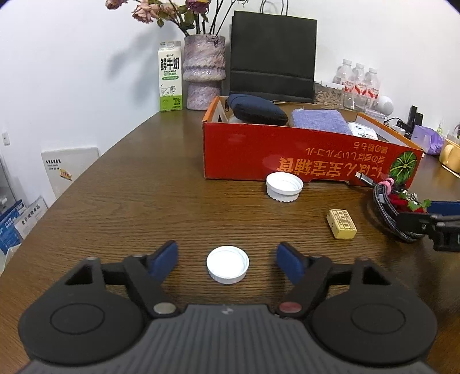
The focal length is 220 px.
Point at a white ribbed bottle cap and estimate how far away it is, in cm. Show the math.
Position in the image: (227, 263)
Edge pixels: (206, 264), (248, 264)
Span in pixels = 248 - 206 = 42 px
Actual span: about 3.0 cm
Depth = focal length * actual span / span in pixels = 220 * 3.0 / 42 = 15.7 cm
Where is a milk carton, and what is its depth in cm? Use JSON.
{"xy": [170, 59], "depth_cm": 56.1}
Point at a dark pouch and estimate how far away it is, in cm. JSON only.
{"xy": [251, 109], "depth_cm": 25.6}
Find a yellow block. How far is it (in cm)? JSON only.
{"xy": [339, 220], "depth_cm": 18.8}
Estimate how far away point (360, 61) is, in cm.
59.5
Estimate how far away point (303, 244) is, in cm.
18.0
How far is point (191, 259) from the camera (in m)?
0.167
